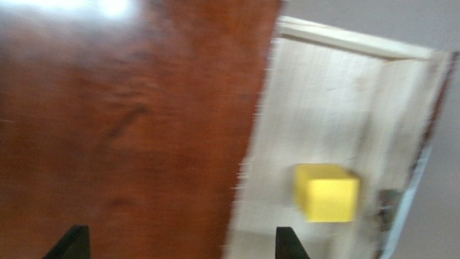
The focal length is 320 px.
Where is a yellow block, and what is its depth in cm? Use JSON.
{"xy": [326, 188], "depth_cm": 33.2}
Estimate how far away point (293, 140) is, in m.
0.371
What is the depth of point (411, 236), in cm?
51.1
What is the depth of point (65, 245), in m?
0.133
